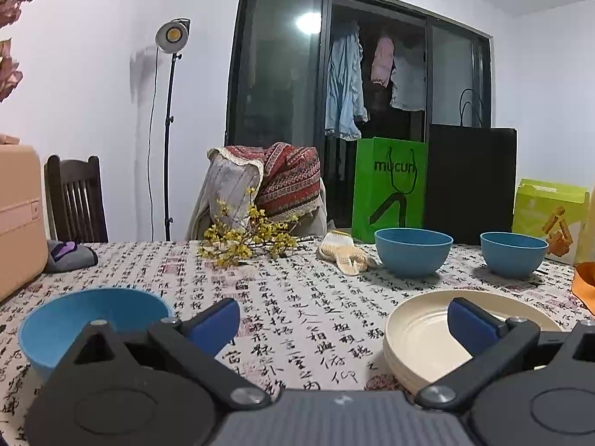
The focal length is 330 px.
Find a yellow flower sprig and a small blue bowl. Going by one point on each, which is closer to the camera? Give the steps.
Yellow flower sprig: pixel (239, 245), depth ≈ 62.6 cm
Small blue bowl: pixel (413, 253), depth ≈ 55.5 cm
Comparison: 55.5 < 62.6
Answer: small blue bowl
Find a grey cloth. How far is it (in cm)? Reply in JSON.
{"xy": [67, 257], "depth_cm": 48.5}
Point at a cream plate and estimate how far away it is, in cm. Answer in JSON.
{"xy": [421, 352], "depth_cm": 31.0}
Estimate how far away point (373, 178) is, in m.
0.83
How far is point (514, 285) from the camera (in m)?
0.56
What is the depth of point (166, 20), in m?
1.65
